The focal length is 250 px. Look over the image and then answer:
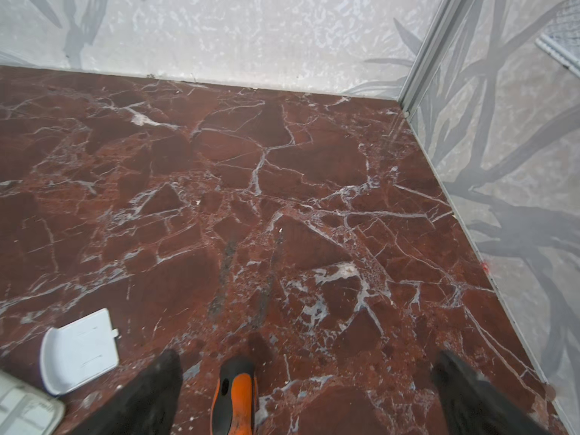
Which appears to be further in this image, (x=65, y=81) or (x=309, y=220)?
(x=65, y=81)

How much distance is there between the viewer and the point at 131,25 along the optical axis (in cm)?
41.2

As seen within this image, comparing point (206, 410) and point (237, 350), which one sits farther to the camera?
point (237, 350)

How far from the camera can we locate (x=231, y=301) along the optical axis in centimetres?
25.1

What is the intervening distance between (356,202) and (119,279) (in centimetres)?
27.4

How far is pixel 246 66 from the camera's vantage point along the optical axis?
1.532 feet

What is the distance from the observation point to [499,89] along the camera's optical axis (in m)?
0.336

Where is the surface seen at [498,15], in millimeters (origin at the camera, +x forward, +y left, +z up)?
(337, -290, 263)

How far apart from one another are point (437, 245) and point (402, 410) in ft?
0.586

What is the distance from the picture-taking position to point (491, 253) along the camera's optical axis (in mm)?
344

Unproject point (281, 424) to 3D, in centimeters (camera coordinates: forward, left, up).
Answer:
(20.3, 0.6, -15.3)

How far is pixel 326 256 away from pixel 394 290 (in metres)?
0.082

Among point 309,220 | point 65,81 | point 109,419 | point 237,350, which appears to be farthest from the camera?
point 65,81

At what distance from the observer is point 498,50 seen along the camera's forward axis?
33.8 cm

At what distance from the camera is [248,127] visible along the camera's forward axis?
393 mm

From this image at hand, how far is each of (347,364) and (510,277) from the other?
25.3 centimetres

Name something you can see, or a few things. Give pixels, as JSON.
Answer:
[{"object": "orange screwdriver handle", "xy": [235, 400]}]

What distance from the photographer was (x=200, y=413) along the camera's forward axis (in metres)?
0.203
